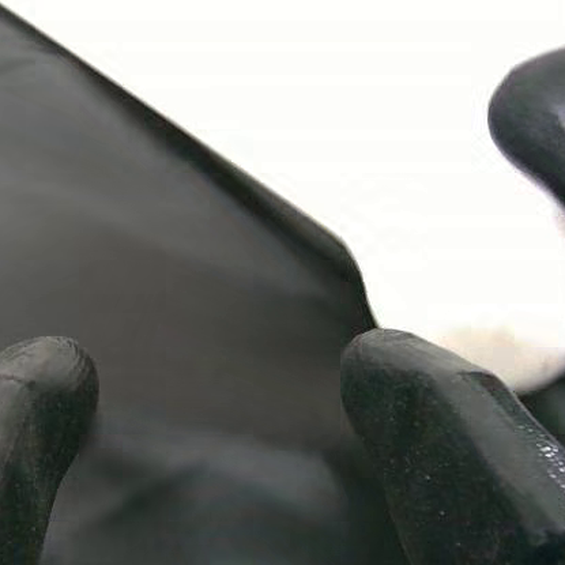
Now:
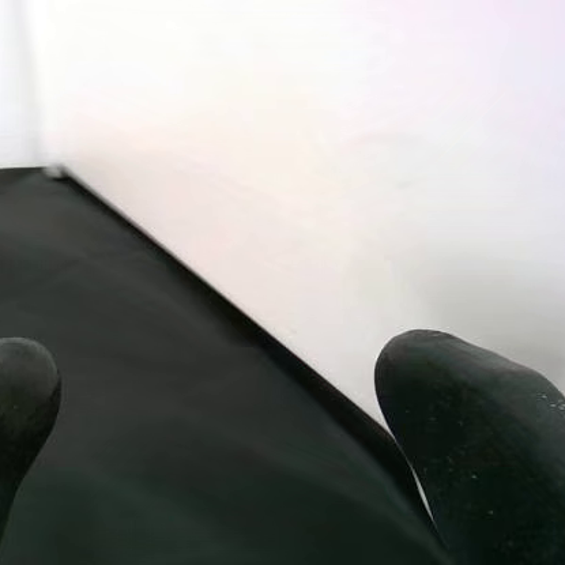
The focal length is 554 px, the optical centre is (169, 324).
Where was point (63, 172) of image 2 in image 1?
out of view
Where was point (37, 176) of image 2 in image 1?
out of view
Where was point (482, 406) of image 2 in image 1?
on the gripper
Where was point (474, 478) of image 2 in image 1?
on the gripper
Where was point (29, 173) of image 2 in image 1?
out of view
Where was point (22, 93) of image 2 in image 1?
out of view
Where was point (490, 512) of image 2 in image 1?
on the gripper
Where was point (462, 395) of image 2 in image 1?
on the gripper
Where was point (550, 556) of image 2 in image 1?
on the gripper
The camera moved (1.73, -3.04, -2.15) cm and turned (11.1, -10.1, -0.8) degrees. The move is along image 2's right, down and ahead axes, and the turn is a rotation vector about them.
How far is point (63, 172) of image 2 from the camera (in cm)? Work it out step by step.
In image 1: out of view, so can't triangulate
Depth by eye ≈ 51.5 cm
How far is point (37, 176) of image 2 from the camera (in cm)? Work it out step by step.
In image 1: out of view, so can't triangulate
Depth by eye ≈ 51.5 cm
